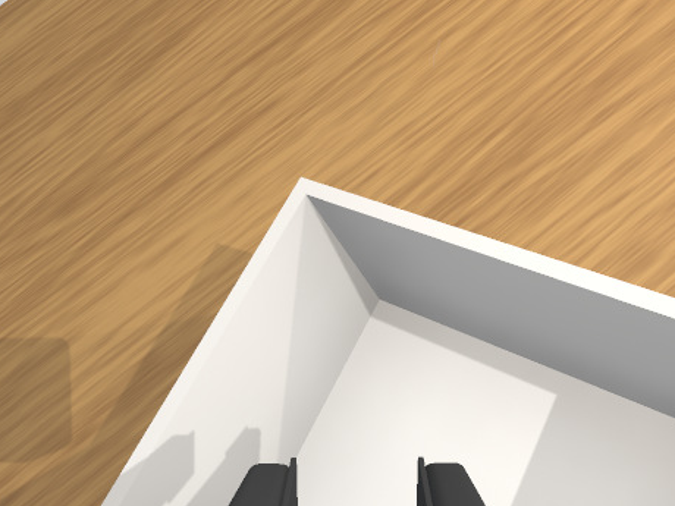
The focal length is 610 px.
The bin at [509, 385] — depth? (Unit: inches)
about 8.1 inches
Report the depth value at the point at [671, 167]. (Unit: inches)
about 8.8 inches
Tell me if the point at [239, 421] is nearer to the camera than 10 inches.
yep
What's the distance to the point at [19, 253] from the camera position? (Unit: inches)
about 12.5 inches
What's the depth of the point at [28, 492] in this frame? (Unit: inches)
about 9.9 inches
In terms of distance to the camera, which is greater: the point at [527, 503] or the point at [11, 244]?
the point at [11, 244]
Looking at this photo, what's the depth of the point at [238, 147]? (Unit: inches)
about 11.9 inches
